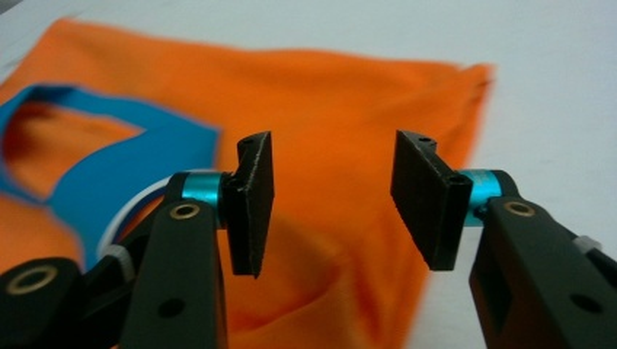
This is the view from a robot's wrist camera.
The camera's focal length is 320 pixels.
<question>Tell me the distance from the viewpoint to pixel (597,87). Measure in mm.</question>
<answer>169 mm</answer>
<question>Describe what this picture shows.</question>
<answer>A black two-fingered gripper with bits of teal on it is held open above an orange piece of fabric with a blue design, lying on a pale surface.</answer>
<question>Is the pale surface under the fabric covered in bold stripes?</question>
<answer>No, it looks plain.</answer>
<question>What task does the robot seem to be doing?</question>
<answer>It seems to be about to grasp or fold the fabric.</answer>
<question>Along the viewing direction, how far away is the point at pixel (124,154)? Measure in mm.</question>
<answer>216 mm</answer>
